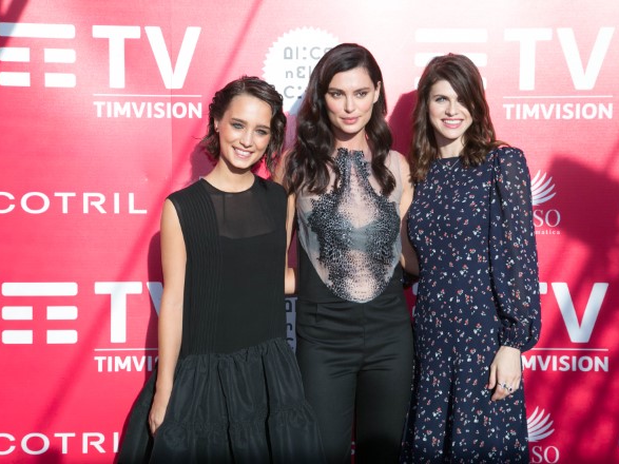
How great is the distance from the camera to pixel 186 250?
6.08 feet

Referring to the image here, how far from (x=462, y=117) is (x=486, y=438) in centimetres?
102

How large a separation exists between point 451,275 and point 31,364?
5.86 ft

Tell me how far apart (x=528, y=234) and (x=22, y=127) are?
78.7 inches

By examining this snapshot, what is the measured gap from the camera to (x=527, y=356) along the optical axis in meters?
2.69

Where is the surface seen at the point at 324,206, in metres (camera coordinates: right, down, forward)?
(0.05, -0.09, 2.07)

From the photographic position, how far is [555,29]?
2.57m

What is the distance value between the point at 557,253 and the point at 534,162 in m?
0.40

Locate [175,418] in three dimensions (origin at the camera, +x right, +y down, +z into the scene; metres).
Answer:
(-0.38, 0.53, 1.80)

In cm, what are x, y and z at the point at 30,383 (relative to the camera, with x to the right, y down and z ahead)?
(-117, 63, 263)

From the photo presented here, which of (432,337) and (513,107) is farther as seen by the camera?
(513,107)

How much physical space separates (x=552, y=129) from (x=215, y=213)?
1535mm

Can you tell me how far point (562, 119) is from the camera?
8.56 feet

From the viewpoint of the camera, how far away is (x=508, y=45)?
259cm

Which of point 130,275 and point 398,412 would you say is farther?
point 130,275

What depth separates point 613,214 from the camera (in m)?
2.62

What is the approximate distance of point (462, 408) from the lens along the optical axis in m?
1.93

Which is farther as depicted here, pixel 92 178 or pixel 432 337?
pixel 92 178

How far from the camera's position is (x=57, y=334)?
2.63m

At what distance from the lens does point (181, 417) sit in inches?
71.2

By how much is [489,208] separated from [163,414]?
1162 millimetres
